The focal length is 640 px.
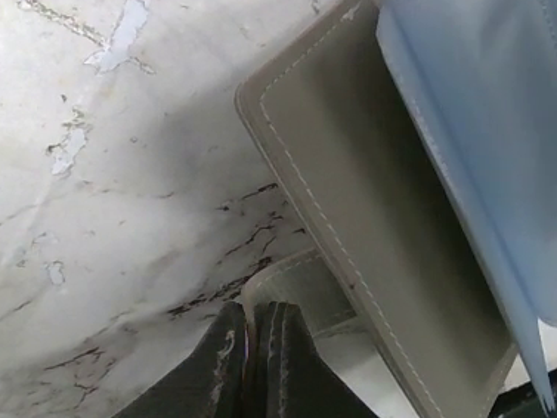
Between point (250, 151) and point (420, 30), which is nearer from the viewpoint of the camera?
point (420, 30)

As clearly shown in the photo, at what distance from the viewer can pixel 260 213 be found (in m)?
0.170

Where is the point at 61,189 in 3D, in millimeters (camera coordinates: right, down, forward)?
(-51, -4, 153)

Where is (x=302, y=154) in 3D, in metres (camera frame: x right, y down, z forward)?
(0.005, -0.010, 0.125)

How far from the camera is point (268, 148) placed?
121mm

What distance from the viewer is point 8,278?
0.501 feet

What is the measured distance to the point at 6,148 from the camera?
0.148 metres

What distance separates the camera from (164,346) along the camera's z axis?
0.167 meters

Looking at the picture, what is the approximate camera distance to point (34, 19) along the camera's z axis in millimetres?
146

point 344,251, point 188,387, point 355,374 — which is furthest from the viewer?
point 355,374

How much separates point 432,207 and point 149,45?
0.255 feet

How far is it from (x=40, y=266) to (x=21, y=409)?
0.037 meters

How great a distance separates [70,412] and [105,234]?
0.155 feet

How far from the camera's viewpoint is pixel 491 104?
0.481ft

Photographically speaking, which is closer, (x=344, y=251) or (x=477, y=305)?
(x=344, y=251)

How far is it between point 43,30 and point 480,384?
0.440ft

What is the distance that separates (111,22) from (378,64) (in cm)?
6.3

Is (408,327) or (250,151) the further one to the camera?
(250,151)

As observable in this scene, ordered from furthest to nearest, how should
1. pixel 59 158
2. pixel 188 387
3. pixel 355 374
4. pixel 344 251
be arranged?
pixel 355 374 → pixel 59 158 → pixel 344 251 → pixel 188 387

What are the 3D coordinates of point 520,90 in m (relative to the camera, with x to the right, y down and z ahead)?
(0.057, -0.028, 0.150)

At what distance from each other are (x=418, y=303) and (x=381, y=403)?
0.199 ft

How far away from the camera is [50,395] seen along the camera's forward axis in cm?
16.0

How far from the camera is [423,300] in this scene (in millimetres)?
146
